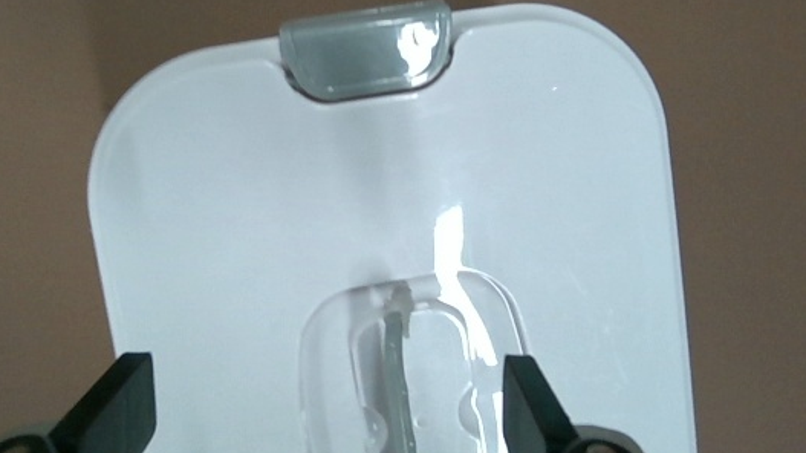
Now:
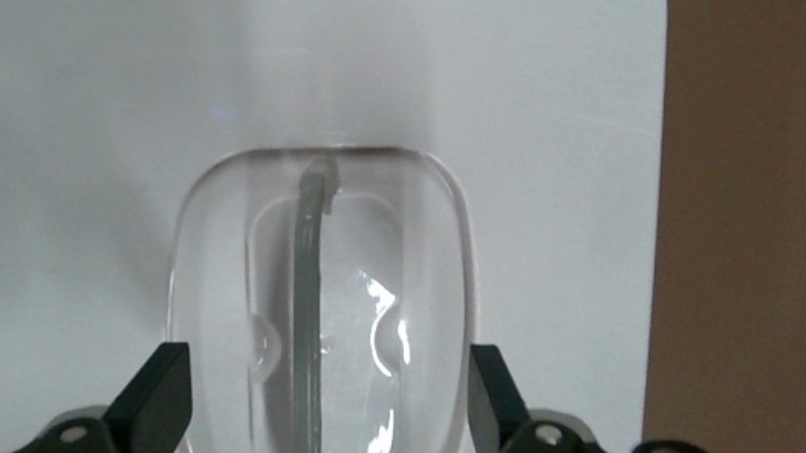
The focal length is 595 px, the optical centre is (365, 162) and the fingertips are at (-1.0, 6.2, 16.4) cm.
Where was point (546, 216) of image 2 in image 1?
[583, 305]
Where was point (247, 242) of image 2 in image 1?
[351, 355]
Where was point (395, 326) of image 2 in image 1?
[473, 403]
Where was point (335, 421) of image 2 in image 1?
out of view
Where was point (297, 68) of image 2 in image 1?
[371, 226]
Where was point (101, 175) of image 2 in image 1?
[242, 324]
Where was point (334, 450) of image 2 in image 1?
out of view
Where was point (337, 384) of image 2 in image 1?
[433, 451]
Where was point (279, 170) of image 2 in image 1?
[368, 300]
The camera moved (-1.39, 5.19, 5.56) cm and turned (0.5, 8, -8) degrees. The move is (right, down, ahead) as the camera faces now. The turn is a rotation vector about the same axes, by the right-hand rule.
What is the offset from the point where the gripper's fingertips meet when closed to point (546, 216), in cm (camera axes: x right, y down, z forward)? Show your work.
Match in image 1: (583, 305)
Lens distortion: small
With the camera's turn undone = (583, 305) rotated by (-0.5, -8, 8) degrees = (472, 327)
Shift in y = 327 - 216 = 111 px
Pixels from centre = 327 - 162 = 165 px
Depth = (focal length * move down - pixels from centre * move ahead) / shift = (595 * 5.19 - 165 * 5.56) / 111 = (3088.05 - 917.4) / 111 = 2170.65 / 111 = 19.6 cm
Right of the camera = (x - centre x) * depth / focal length = (546 - 365) * 19.6 / 595 = 6.0 cm
Down from the camera = (y - centre y) * depth / focal length = (216 - 162) * 19.6 / 595 = 1.8 cm
Offset = (right, down, depth) - fingertips = (6.0, 1.8, 19.6) - (-1.0, 6.2, 16.4) = (7.0, -4.4, 3.2) cm
Between the fingers? no
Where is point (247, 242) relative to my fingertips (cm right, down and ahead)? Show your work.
Match in image 1: (351, 355)
Lens distortion: small
With the camera's turn undone = (351, 355) rotated by (-0.5, -8, 8) degrees = (239, 354)
Shift in y = 354 - 242 = 112 px
Pixels from centre = 354 - 162 = 192 px
Depth = (focal length * move down - pixels from centre * move ahead) / shift = (595 * 5.19 - 192 * 5.56) / 112 = (3088.05 - 1067.52) / 112 = 2020.53 / 112 = 18.0 cm
Right of the camera = (x - centre x) * depth / focal length = (247 - 365) * 18.0 / 595 = -3.6 cm
Down from the camera = (y - centre y) * depth / focal length = (242 - 162) * 18.0 / 595 = 2.4 cm
Offset = (right, down, depth) - fingertips = (-3.6, 2.4, 18.0) - (-1.0, 6.2, 16.4) = (-2.6, -3.8, 1.6) cm
Between the fingers? no
